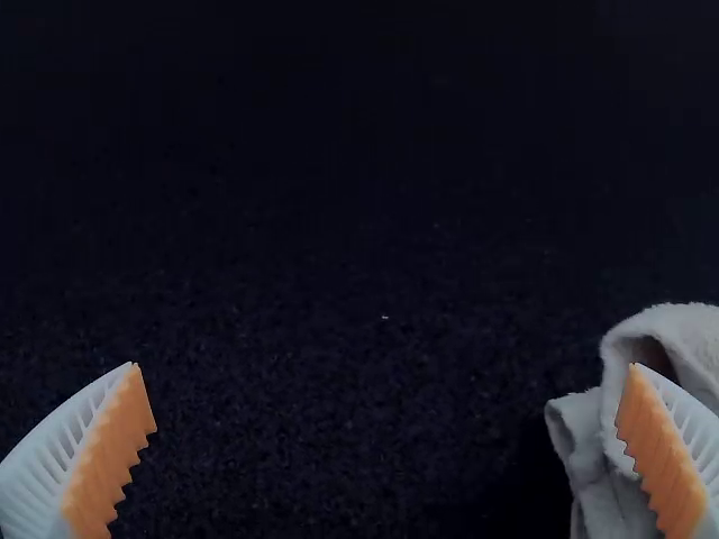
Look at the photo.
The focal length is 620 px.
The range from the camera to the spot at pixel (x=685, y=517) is 8.6 cm.
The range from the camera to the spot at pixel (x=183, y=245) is 24.1 cm.
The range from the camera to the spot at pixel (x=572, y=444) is 19.7 cm.
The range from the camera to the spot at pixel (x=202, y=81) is 31.1 cm.
